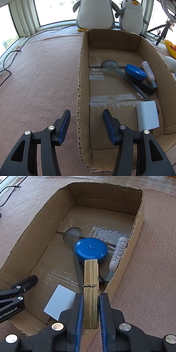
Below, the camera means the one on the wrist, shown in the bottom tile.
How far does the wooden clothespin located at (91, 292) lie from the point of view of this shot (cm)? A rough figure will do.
12 centimetres.
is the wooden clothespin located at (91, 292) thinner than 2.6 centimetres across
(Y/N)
Y
